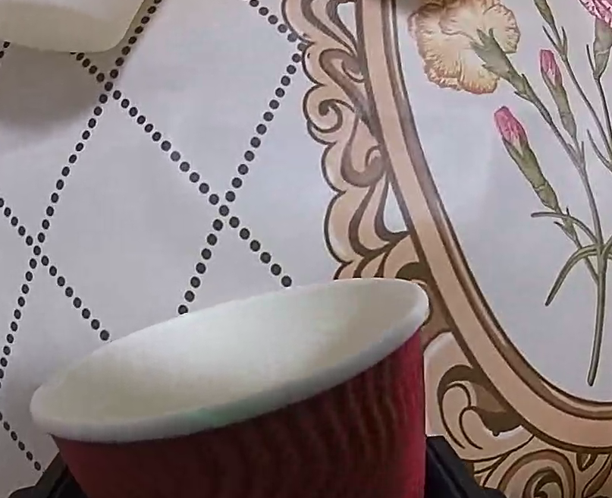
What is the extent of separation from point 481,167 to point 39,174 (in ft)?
0.491

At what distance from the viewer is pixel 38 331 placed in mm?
139

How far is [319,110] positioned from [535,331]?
0.102m

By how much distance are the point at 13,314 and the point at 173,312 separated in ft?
0.199

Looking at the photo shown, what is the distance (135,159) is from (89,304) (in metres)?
0.050

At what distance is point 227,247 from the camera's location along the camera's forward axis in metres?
0.142

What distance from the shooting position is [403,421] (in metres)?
0.074

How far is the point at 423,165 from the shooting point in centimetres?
14.6

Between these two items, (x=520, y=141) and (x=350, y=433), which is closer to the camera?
(x=350, y=433)

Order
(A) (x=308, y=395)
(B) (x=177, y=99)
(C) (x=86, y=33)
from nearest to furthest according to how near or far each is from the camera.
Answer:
(A) (x=308, y=395) < (C) (x=86, y=33) < (B) (x=177, y=99)

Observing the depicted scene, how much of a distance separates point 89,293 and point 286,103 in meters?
0.089

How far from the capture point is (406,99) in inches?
5.78

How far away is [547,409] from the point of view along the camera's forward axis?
14.2cm

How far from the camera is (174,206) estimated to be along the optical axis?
0.142 meters

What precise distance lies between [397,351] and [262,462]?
27mm

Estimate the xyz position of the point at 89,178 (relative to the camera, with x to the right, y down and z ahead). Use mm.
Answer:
(-71, -25, 142)

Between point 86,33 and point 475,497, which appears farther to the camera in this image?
point 86,33

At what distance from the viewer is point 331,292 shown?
5.36 inches

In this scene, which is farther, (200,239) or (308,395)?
(200,239)

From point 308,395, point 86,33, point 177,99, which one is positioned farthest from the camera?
point 177,99

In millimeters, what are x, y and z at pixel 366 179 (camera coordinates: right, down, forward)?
(19, -22, 145)

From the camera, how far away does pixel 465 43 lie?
149mm

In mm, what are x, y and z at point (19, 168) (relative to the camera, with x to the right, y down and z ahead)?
(-100, -32, 142)
